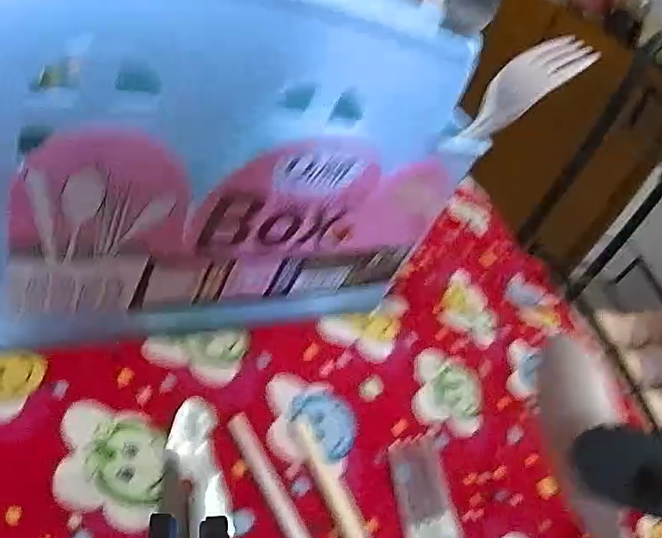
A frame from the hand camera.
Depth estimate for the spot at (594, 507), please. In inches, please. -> 5.0 in.
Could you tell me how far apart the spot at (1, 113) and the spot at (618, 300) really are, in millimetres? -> 720 mm.
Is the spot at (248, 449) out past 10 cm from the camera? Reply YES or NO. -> YES.
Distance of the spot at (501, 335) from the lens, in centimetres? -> 28.0 cm.
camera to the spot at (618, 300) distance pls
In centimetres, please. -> 64.9 cm.
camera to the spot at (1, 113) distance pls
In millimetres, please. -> 105 mm.
